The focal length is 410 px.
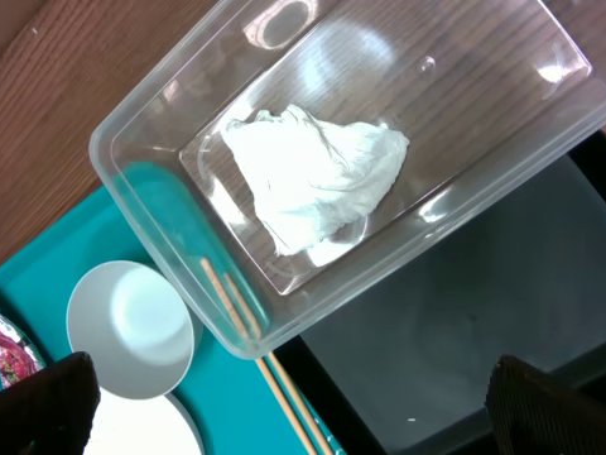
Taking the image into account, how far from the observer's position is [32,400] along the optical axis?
7.1 cm

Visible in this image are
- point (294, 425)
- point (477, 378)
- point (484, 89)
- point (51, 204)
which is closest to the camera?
point (484, 89)

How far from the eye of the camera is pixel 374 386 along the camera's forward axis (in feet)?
1.136

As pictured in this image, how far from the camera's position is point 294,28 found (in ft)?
1.071

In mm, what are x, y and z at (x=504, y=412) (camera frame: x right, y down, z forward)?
(44, 40, 89)

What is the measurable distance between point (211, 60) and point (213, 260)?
0.169 metres

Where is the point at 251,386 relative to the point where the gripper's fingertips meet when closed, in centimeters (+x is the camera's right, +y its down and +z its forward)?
(-4.3, 10.9, 27.4)

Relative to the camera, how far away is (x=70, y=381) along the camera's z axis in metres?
0.083

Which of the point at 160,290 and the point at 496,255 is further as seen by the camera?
the point at 160,290

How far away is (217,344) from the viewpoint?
1.218 feet

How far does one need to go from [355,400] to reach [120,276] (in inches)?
9.22

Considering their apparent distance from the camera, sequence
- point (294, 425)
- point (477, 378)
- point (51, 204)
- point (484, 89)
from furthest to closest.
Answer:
1. point (51, 204)
2. point (294, 425)
3. point (477, 378)
4. point (484, 89)

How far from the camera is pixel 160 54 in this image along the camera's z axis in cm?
35.5

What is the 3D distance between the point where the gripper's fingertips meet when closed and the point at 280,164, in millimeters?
236

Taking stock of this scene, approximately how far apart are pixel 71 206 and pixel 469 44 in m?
0.378

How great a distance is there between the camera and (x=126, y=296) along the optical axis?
14.89 inches

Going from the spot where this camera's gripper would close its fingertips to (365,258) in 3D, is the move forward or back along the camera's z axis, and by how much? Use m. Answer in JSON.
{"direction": "forward", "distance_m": 0.217}

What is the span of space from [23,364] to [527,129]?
20.02 inches

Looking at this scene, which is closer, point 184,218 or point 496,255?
point 496,255

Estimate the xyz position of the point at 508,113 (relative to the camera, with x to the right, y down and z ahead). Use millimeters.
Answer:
(151, -84, 304)

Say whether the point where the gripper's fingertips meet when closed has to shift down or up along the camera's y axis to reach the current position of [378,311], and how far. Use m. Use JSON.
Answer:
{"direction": "down", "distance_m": 0.034}

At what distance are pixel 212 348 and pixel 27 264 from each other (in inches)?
8.33

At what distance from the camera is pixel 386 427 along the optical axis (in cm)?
34.8

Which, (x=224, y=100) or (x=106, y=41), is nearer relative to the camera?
(x=224, y=100)

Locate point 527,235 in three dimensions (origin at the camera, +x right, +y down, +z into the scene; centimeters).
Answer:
(16.7, 0.6, 30.9)

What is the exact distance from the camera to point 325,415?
35.1cm

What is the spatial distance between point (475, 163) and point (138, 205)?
248 millimetres
